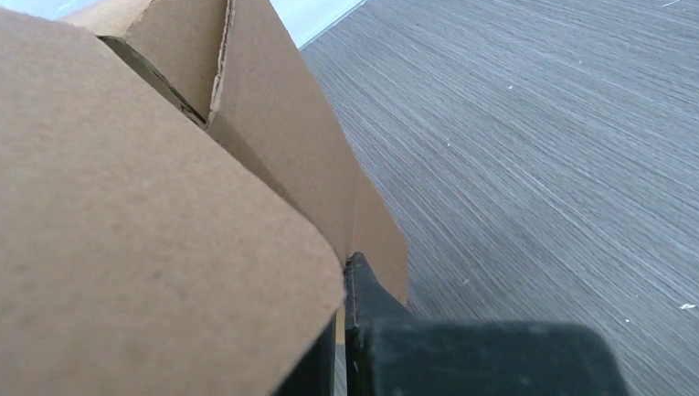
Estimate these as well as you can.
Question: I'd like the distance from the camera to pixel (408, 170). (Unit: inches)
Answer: 12.9 inches

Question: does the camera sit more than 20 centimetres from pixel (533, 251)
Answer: yes

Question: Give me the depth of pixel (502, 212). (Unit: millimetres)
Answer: 273 millimetres

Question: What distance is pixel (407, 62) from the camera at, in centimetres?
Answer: 41.0 centimetres

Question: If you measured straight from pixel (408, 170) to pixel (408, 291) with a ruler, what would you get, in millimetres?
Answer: 105 millimetres

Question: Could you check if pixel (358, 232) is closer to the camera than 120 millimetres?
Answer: no

